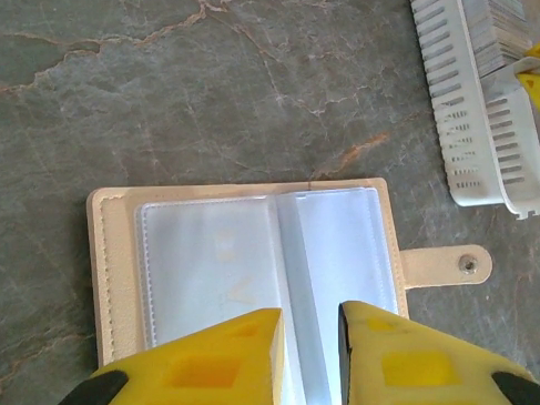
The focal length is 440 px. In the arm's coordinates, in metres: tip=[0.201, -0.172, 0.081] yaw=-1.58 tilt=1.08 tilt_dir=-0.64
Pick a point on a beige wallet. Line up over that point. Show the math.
Beige wallet: at (450, 265)
Going straight down, the gripper lands at: (161, 323)
Offset right in the picture ≈ 0.164 m
Offset up in the picture ≈ 0.029 m
Picture right, in the arm's axes = (cos(yaw), sin(yaw)) = (cos(-1.58), sin(-1.58)) = (-0.009, -1.000)
Picture up, in the arm's axes = (-sin(yaw), cos(yaw)) = (1.000, -0.009)
Move = offset right × picture right + offset up × picture up = 0.164 × (-0.009, -1.000) + 0.029 × (1.000, -0.009) = (0.028, -0.164) m
Target = tip + move = (0.201, -0.172) + (0.028, -0.164) = (0.229, -0.336) m
Distance to move = √(0.028² + (-0.164)²) = 0.166 m
Already lined up (within 0.02 m)? 0.166 ≥ 0.02, so no
